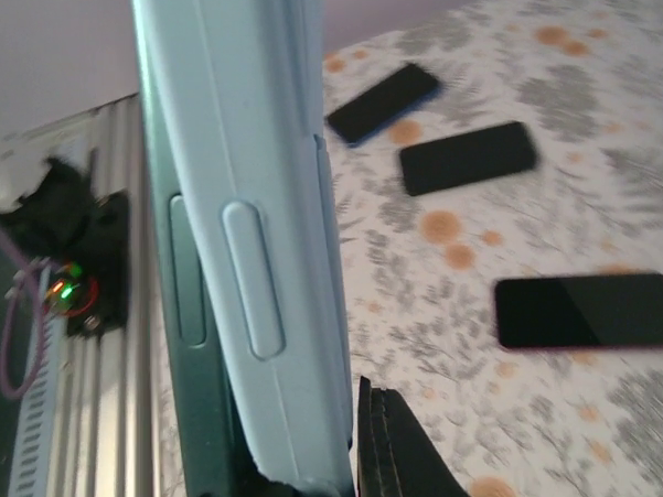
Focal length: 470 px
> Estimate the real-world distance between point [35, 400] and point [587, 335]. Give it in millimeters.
537 millimeters
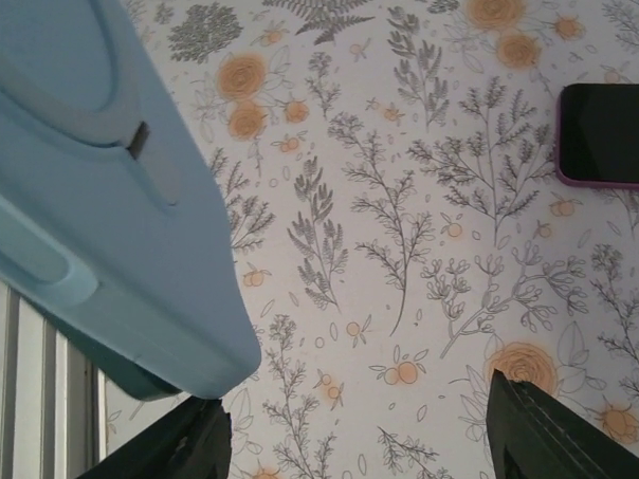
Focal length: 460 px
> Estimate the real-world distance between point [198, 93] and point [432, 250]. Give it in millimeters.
220 millimeters
